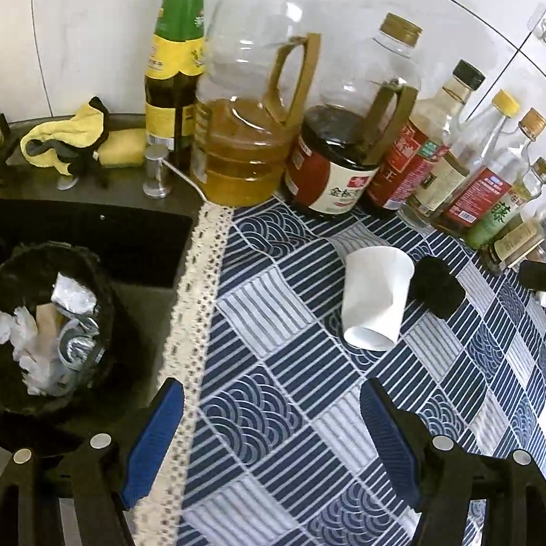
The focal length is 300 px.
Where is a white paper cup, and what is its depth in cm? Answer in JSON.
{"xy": [378, 273], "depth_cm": 27.3}
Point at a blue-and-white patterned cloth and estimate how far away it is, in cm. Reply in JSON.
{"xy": [290, 501], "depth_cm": 22.6}
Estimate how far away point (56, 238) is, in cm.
34.7
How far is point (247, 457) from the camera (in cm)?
23.6
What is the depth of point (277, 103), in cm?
22.9
